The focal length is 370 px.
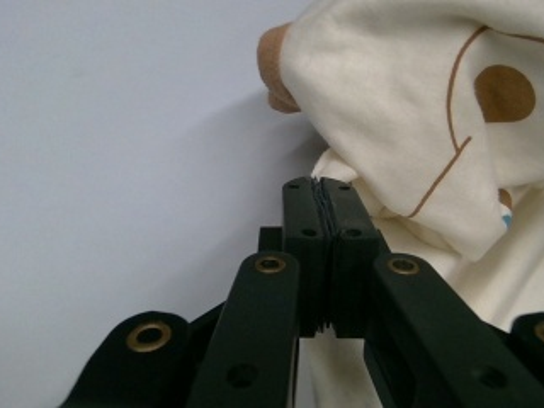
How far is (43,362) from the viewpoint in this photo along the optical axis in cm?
12.8

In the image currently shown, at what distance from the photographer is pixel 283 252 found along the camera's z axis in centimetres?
8.3

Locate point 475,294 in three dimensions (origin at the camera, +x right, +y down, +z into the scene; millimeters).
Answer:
(86, 38, 150)

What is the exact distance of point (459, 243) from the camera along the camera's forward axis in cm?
12.2

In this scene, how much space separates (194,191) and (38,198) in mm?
66

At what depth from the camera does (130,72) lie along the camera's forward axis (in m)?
0.208

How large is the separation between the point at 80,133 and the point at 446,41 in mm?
165

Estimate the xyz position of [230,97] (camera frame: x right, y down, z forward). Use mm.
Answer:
(-23, -58, 203)

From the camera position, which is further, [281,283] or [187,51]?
[187,51]

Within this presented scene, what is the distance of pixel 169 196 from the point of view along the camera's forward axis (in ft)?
0.548

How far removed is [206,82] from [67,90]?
72 mm

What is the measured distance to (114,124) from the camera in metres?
0.187

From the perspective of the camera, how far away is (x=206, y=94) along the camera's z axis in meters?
0.203

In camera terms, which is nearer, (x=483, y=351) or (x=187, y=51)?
(x=483, y=351)

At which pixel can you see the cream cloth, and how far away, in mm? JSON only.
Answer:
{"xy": [407, 102], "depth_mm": 99}

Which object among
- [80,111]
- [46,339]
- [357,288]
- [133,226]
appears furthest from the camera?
[80,111]

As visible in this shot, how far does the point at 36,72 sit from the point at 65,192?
0.085 m

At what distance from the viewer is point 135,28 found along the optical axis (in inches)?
9.06
